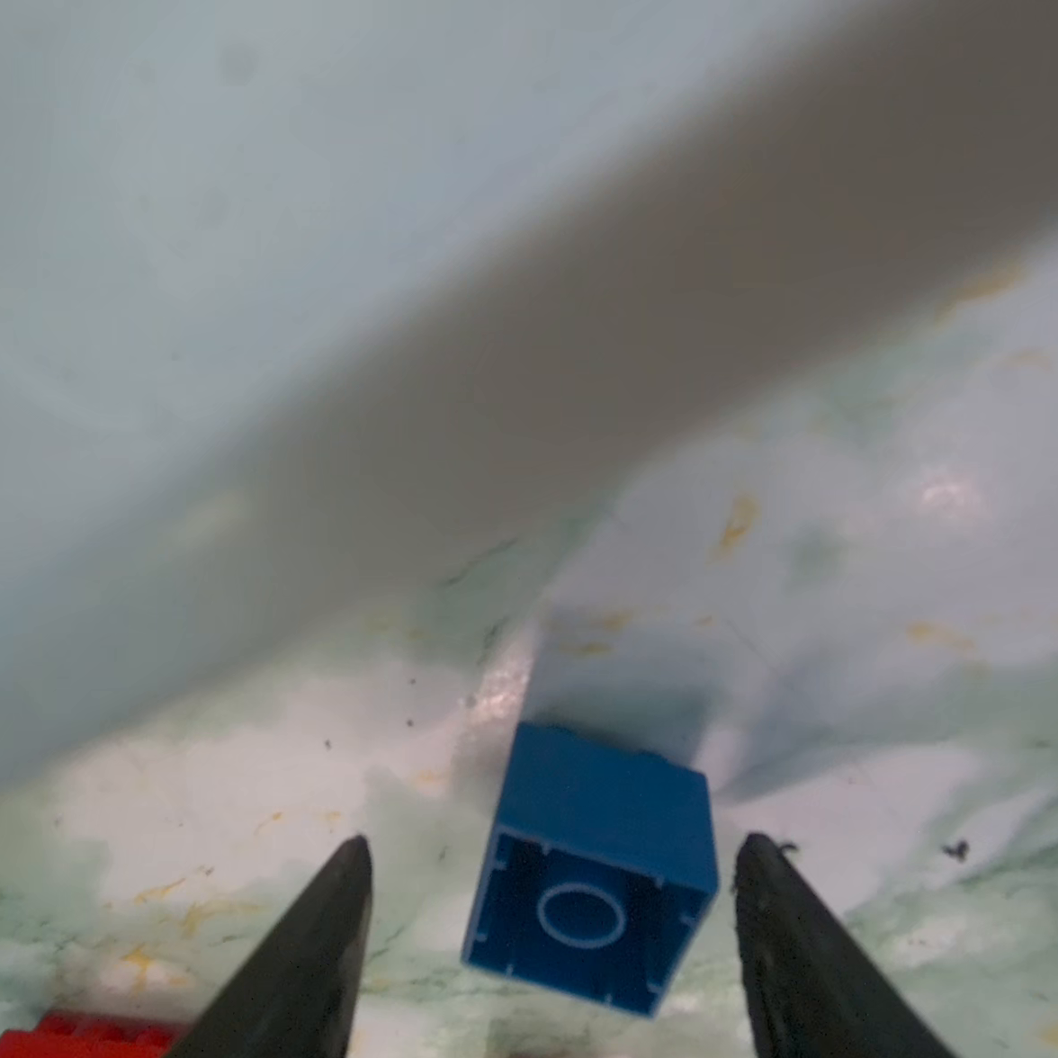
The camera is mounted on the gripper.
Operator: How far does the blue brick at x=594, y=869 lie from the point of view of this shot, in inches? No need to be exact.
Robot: 4in
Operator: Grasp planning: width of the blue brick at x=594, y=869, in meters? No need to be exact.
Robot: 0.03m
